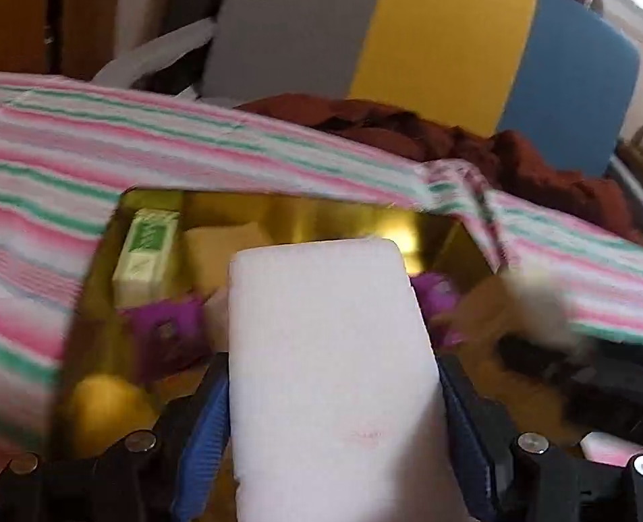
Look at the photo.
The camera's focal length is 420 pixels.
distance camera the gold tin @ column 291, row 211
12.5 in

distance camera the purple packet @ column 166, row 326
8.9 in

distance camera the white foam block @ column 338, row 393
4.0 in

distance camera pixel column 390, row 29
33.9 in

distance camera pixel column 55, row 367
8.4 in

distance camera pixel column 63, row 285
10.2 in

